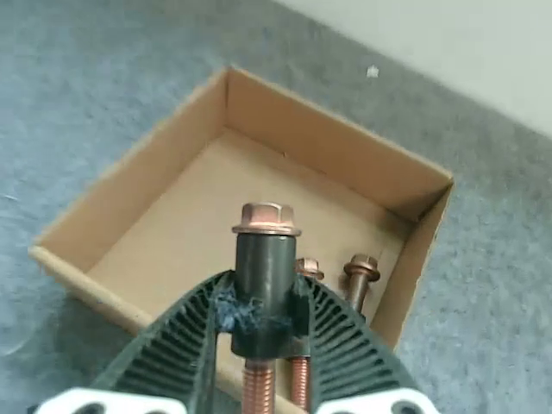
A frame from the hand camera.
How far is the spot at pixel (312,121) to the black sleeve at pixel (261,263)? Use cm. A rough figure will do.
15 centimeters
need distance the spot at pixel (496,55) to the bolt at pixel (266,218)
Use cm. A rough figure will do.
29 centimeters
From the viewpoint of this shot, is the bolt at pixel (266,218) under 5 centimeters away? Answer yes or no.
No
